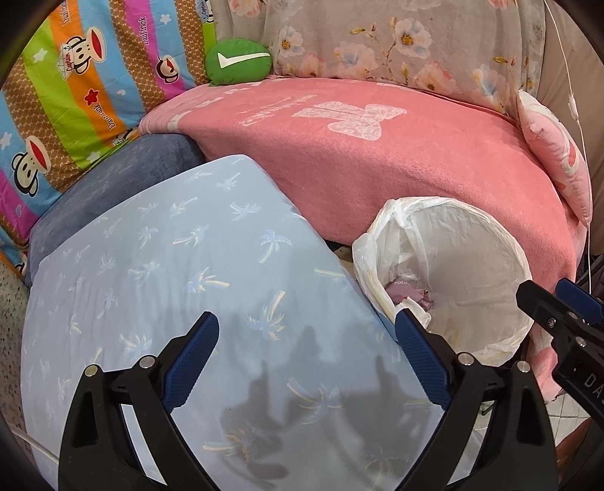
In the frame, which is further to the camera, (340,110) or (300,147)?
(340,110)

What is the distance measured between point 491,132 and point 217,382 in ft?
2.653

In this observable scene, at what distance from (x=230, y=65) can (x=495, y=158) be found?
3.881 ft

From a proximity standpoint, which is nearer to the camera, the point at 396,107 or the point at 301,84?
the point at 396,107

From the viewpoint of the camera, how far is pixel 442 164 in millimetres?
330

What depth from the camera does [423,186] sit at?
1.102 ft

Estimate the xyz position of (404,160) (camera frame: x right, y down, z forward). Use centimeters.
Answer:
(15.8, -14.2, 33.9)

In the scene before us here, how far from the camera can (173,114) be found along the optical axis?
0.667 meters

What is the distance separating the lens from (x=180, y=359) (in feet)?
0.238

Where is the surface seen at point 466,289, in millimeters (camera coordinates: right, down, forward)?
(288, 77, 346)

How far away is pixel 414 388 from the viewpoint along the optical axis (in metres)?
0.162

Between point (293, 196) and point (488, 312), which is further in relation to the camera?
point (293, 196)

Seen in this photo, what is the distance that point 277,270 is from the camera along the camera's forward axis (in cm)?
25.5

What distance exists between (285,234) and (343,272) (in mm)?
90

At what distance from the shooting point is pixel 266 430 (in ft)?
0.481

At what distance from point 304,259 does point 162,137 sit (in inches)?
29.96

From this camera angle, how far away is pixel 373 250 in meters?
0.239

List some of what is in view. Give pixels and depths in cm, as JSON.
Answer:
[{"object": "grey-blue cushion", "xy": [113, 185], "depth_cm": 49.1}]
